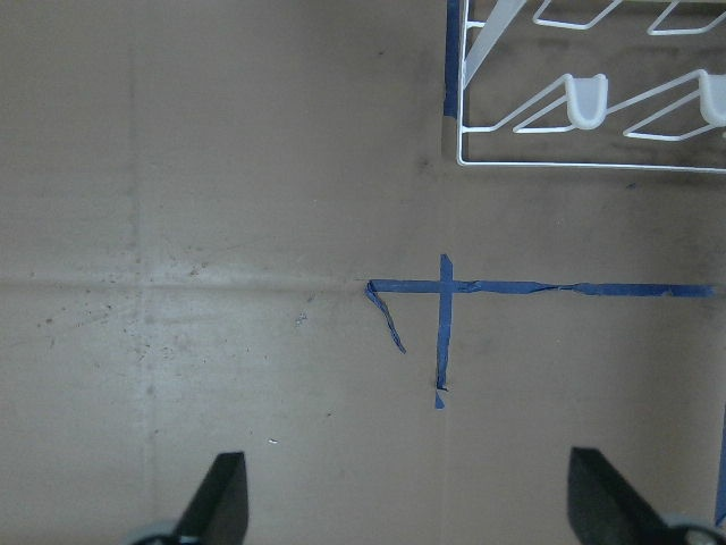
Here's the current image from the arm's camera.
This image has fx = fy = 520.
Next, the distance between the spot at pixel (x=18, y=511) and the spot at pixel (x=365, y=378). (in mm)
The spot at pixel (x=18, y=511) and the spot at pixel (x=365, y=378) are 326 mm apart.
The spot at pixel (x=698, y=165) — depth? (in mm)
From the lens, the spot at pixel (x=698, y=165) is about 413 mm away.
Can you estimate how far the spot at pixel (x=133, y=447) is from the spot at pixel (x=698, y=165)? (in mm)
The estimated distance from the spot at pixel (x=133, y=447) to the spot at pixel (x=698, y=165) is 517 mm.
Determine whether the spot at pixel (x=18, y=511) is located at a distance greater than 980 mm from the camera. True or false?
false
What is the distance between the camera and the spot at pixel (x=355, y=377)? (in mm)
From the viewpoint of this photo, the spot at pixel (x=355, y=377) is 435 mm away.
